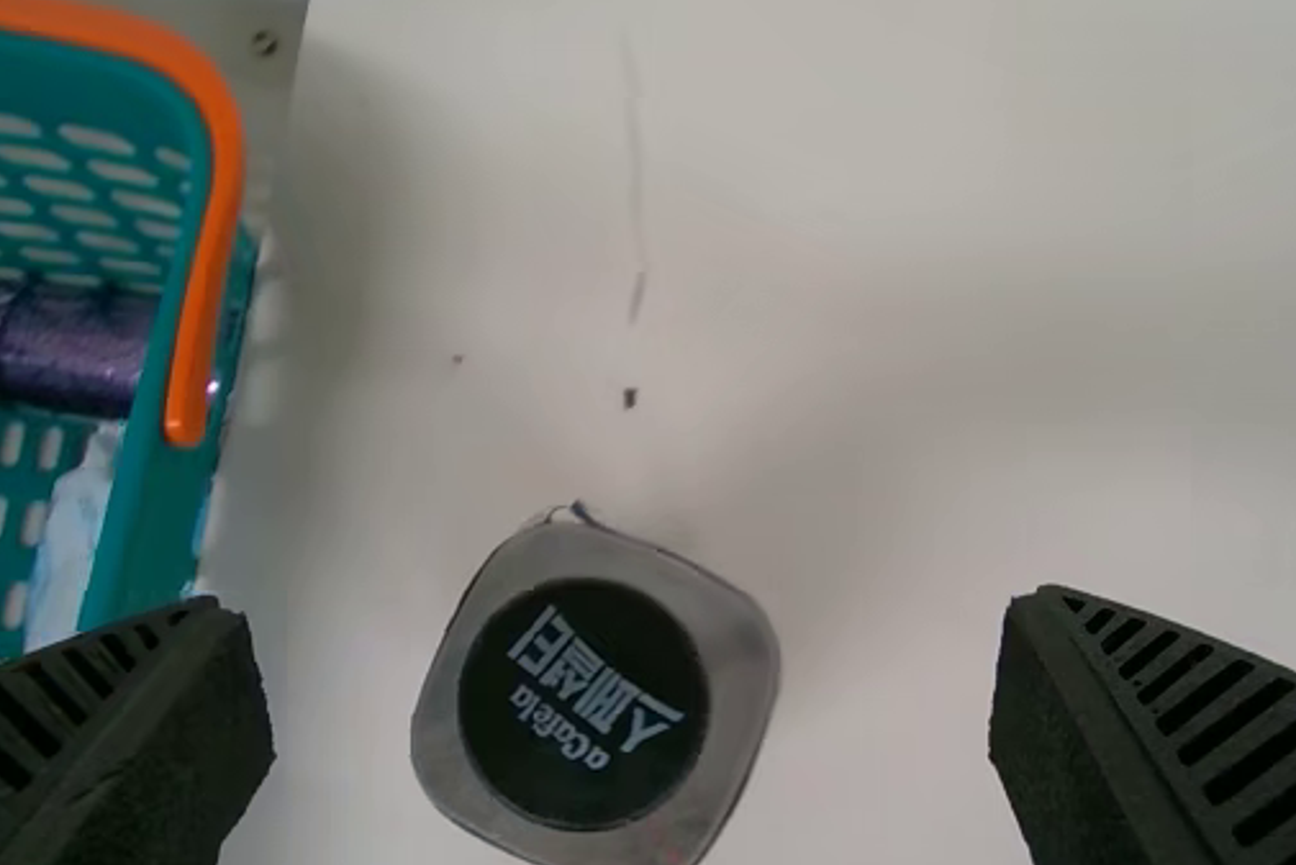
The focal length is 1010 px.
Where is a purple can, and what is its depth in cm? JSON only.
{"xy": [34, 342], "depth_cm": 40.5}
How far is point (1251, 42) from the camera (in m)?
0.367
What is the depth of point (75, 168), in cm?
35.8
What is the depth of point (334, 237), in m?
0.335
